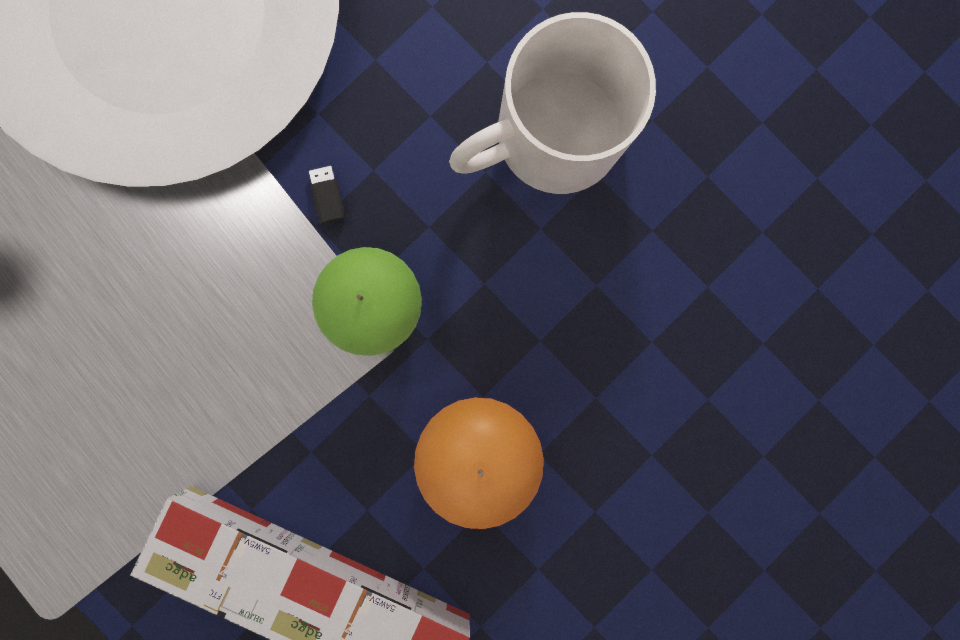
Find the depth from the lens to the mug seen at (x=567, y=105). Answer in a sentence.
Seen from the camera, the mug seen at (x=567, y=105) lies at a depth of 485 mm.
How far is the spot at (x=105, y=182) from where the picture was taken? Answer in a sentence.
From the lens, the spot at (x=105, y=182) is about 456 mm away.
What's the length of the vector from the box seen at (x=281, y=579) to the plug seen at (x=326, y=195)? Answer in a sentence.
Taking depth into account, the box seen at (x=281, y=579) and the plug seen at (x=326, y=195) are 226 mm apart.
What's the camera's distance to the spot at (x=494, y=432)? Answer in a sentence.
The distance between the lens and the spot at (x=494, y=432) is 416 mm.
